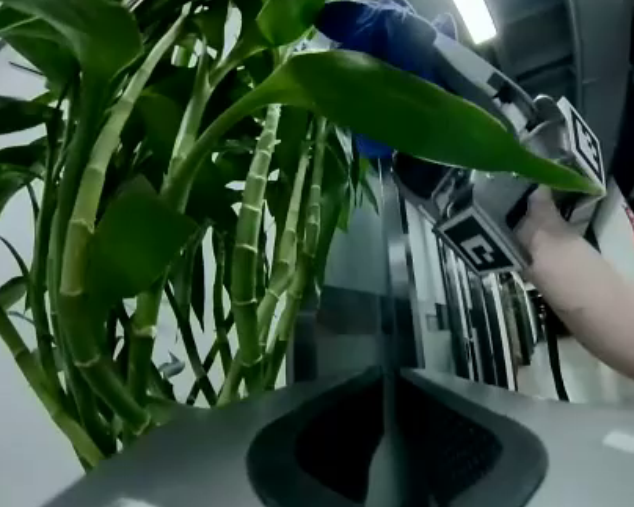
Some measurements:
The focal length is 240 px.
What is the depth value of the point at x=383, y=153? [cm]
16.5 centimetres.
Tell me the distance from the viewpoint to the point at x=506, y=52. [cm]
118.6 centimetres.
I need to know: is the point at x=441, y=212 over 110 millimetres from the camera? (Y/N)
Y.
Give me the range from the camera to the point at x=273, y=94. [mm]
148 millimetres.
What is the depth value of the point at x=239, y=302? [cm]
15.7 centimetres.
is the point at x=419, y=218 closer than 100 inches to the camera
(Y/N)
Y.
